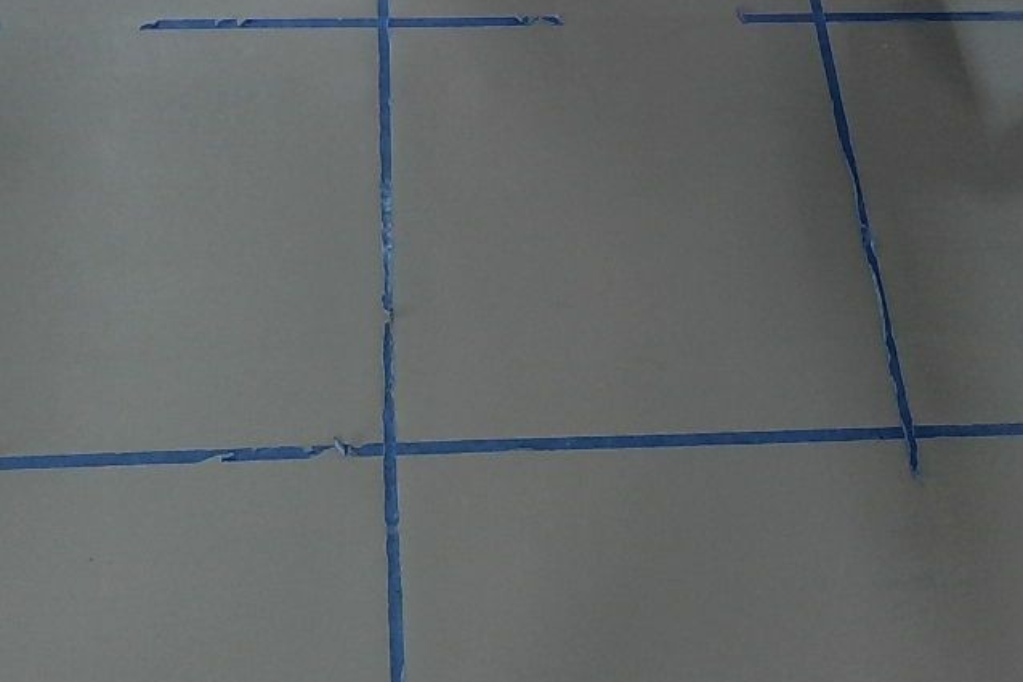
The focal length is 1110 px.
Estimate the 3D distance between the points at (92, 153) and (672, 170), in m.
0.492
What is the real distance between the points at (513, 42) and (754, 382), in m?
0.370
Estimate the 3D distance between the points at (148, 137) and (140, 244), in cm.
10.3
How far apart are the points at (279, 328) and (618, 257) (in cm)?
28.2
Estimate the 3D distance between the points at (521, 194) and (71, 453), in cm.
41.1
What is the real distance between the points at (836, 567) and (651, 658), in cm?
15.5
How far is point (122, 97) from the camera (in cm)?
95.4
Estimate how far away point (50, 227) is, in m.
0.897
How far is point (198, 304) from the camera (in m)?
0.878
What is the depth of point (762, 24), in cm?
101.7
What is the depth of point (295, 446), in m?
0.833
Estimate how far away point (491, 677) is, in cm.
77.2
